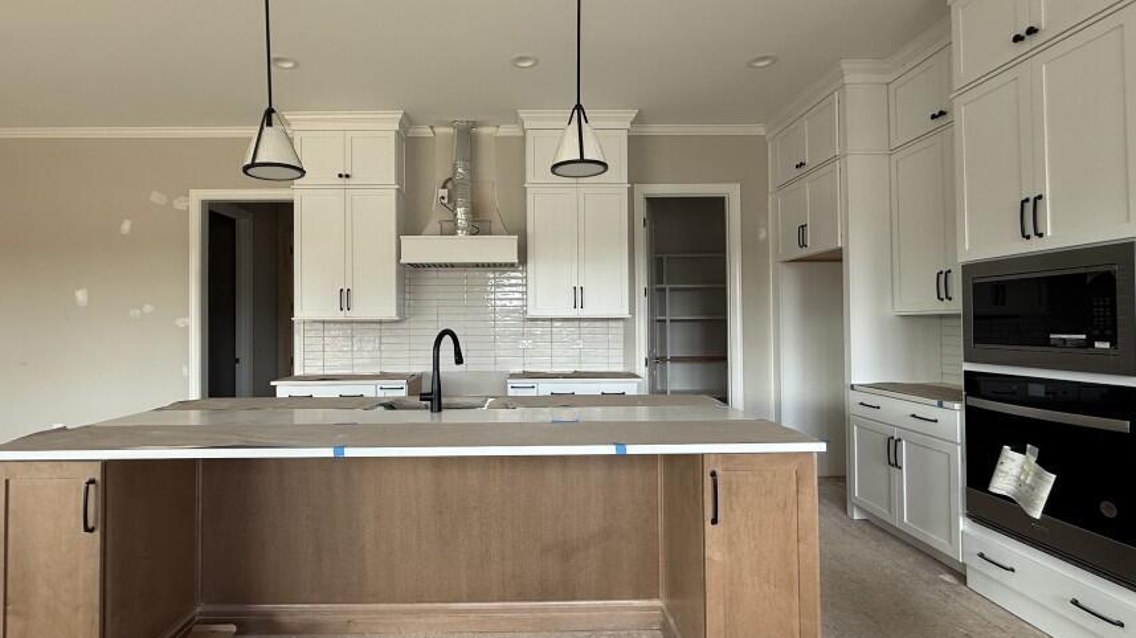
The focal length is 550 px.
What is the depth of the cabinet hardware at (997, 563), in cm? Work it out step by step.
Edge pixels: (976, 553), (1015, 572)
True size ≈ 19.5 cm
Size in pixels = √((1015 - 976)² + (572 - 553)²) = 43 px
Distance from the camera = focal length × true size / size in pixels = 550 × 19.5 / 43 = 249.4 cm
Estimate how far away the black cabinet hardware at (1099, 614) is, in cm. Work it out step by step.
Edge pixels: (1069, 600), (1124, 627)
True size ≈ 22.8 cm
Size in pixels = √((1124 - 1069)² + (627 - 600)²) = 61 px
Distance from the camera = focal length × true size / size in pixels = 550 × 22.8 / 61 = 205.6 cm
